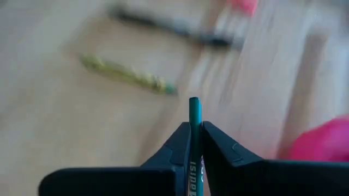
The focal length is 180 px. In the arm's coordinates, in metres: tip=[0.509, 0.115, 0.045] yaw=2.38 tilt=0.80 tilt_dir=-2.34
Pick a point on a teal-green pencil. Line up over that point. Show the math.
Teal-green pencil: pixel (194, 128)
Spot straight below the gripper: (194, 129)
Gap right in the image: about -0.001 m
Gap up in the image: about -0.003 m
Image right, in the arm's axes = (cos(yaw), sin(yaw)) = (cos(2.38), sin(2.38)) = (-0.724, 0.690)
Image up, in the arm's axes = (-sin(yaw), cos(yaw)) = (-0.690, -0.724)
Move = gap right * image right + gap up * image up = -0.001 * (-0.724, 0.690) + (-0.003) * (-0.690, -0.724) = (0.003, 0.001) m
Target = tip + move = (0.509, 0.115) + (0.003, 0.001) = (0.512, 0.116) m
Distance to move = sqrt(0.003^2 + 0.001^2) = 0.003 m
Lined up to begin with (within 0.02 m)? 0.003 < 0.02, so yes
